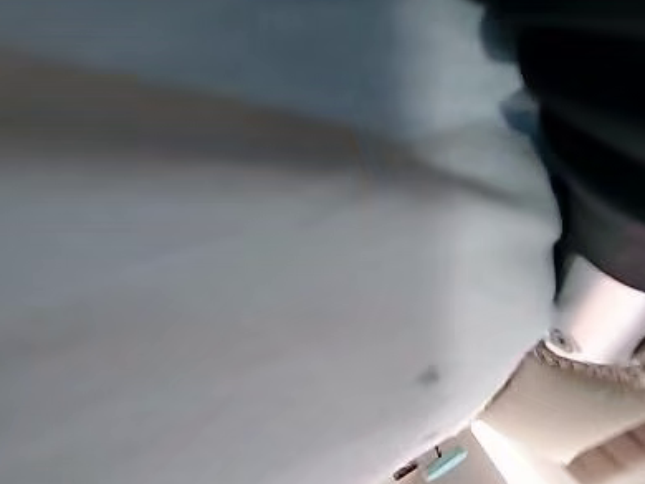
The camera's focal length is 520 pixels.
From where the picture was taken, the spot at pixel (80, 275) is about 96 millimetres away.
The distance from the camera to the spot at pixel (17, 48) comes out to 85 millimetres.
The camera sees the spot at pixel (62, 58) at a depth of 87 millimetres.
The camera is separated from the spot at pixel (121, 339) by 102 millimetres.
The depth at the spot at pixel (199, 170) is 98 millimetres.
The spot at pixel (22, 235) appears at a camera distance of 90 millimetres.
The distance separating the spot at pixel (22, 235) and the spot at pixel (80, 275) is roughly 11 millimetres.
